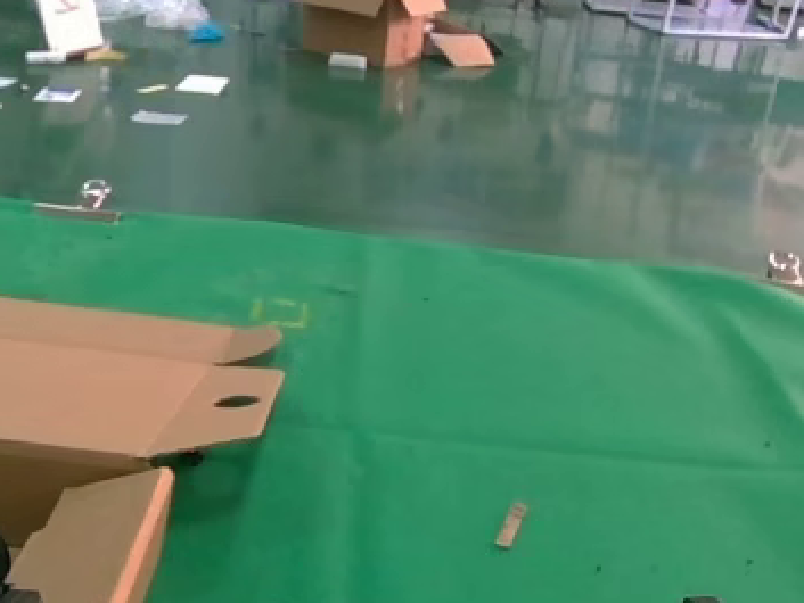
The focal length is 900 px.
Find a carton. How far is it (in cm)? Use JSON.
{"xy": [365, 19], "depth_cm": 408.2}
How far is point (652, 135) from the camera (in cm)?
352.3
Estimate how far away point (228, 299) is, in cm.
64.0
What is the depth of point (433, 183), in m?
2.965
